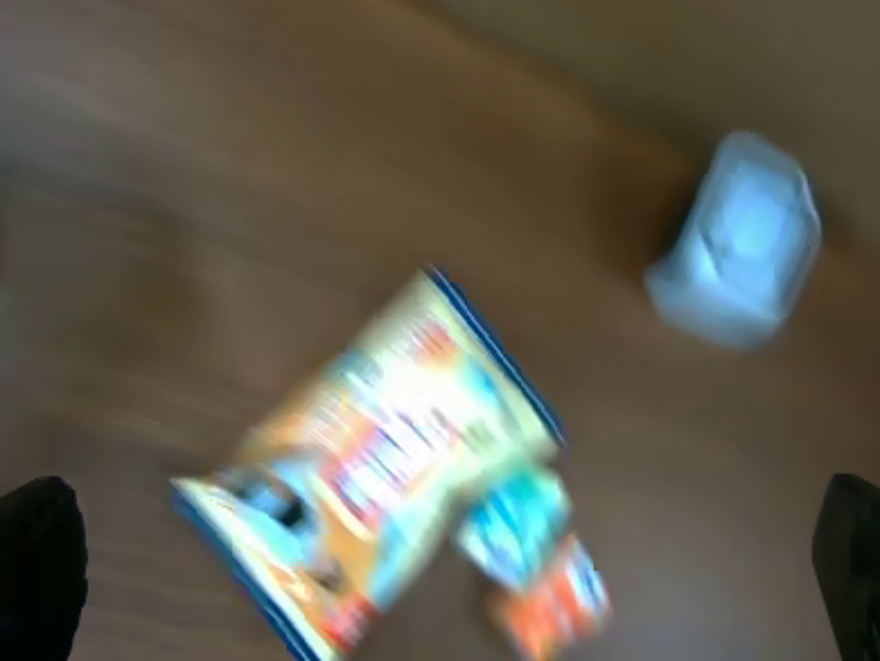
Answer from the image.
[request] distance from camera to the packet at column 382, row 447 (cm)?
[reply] Somewhere near 46.3 centimeters.
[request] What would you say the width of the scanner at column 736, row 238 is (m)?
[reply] Around 0.104 meters across.
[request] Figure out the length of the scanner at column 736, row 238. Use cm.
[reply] It measures roughly 16.1 centimeters.
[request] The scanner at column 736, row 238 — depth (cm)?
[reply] Its depth is about 55.7 centimeters.
